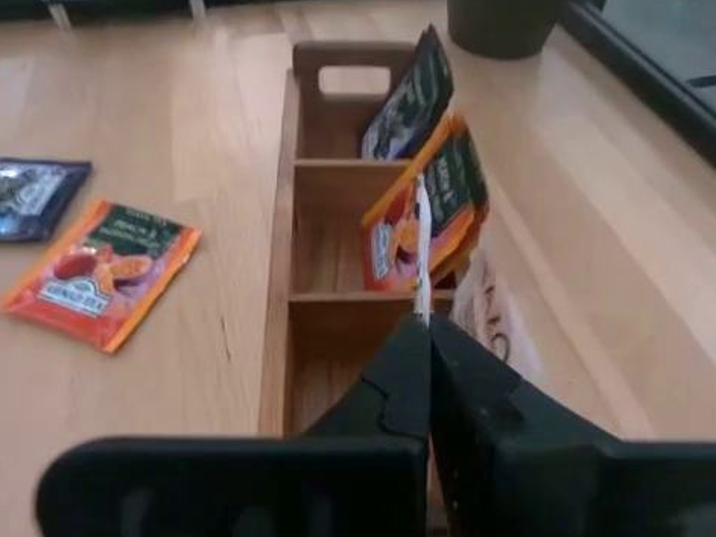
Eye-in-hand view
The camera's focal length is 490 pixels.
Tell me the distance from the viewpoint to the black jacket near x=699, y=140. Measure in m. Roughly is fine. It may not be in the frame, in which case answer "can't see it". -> can't see it
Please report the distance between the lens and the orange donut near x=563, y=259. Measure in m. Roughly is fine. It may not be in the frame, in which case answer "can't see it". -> can't see it
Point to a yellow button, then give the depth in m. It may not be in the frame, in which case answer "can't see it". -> can't see it
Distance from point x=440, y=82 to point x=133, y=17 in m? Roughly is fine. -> 0.33 m
